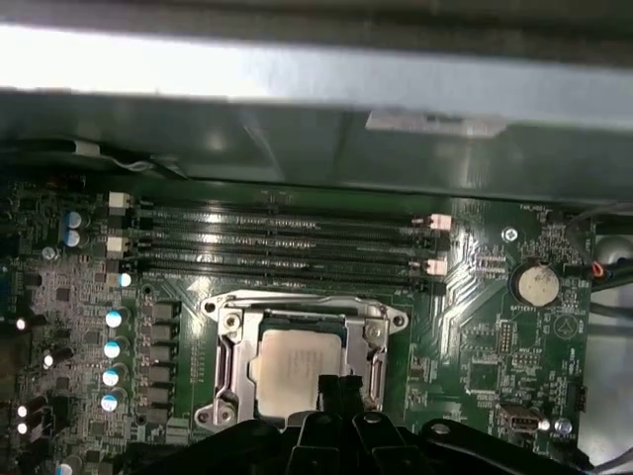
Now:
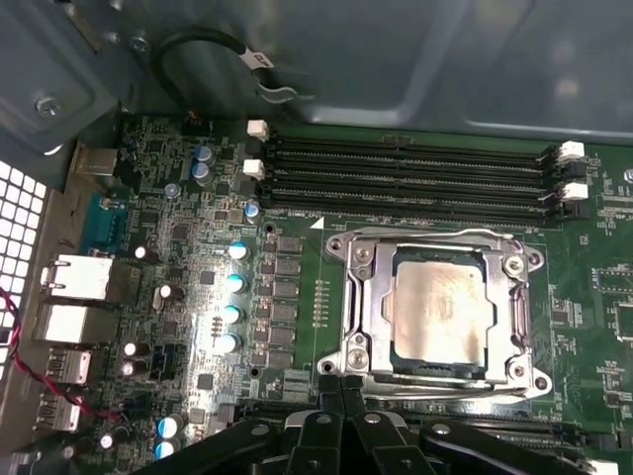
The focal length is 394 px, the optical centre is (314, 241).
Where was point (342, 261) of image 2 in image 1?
[216, 323]
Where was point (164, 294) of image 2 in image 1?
[48, 362]
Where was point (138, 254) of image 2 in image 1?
[20, 326]
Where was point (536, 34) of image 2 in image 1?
[362, 157]
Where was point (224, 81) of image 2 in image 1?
[73, 158]
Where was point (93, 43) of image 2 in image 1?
out of view
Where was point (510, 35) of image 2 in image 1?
[336, 156]
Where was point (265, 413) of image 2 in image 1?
[152, 454]
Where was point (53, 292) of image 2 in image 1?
out of view
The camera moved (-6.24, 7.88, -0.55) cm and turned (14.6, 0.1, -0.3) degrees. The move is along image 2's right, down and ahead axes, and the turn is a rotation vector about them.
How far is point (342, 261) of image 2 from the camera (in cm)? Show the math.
In image 1: (216, 323)
Lens distortion: small
Without the rotation = (216, 323) rotated by (-14.6, -0.1, 0.3) degrees = (205, 436)
Disparity in y = 436 - 261 = 175 px
Pixels from centre = 436 - 241 = 195 px
Depth = (focal length * move down - pixels from centre * move ahead) / disparity = (394 * 7.88 - 195 * (-0.55)) / 175 = (3104.72 - (-107.25)) / 175 = 3211.97 / 175 = 18.4 cm
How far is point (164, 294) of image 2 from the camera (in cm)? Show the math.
In image 1: (48, 362)
Lens distortion: small
Without the rotation = (48, 362) rotated by (-14.6, -0.1, 0.3) degrees = (13, 483)
Disparity in y = 483 - 294 = 189 px
Pixels from centre = 483 - 241 = 242 px
Depth = (focal length * move down - pixels from centre * move ahead) / disparity = (394 * 7.88 - 242 * (-0.55)) / 189 = (3104.72 - (-133.1)) / 189 = 3237.82 / 189 = 17.1 cm
